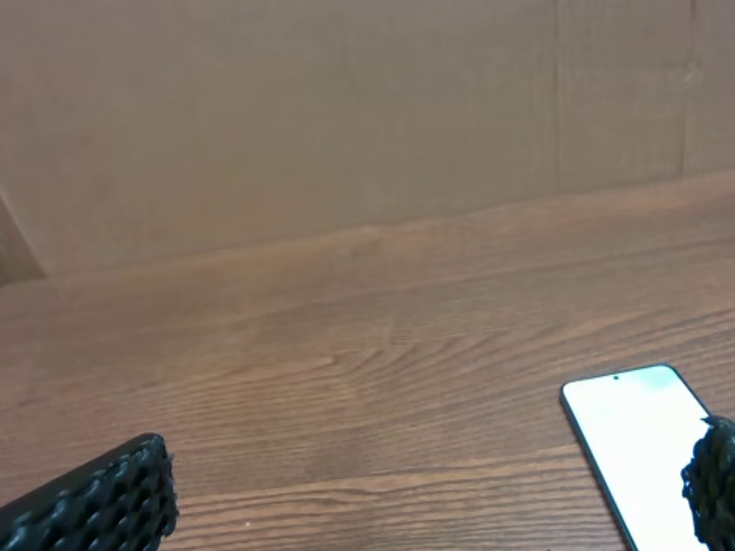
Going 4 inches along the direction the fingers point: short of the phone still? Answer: yep
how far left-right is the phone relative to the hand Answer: right 5.2 inches
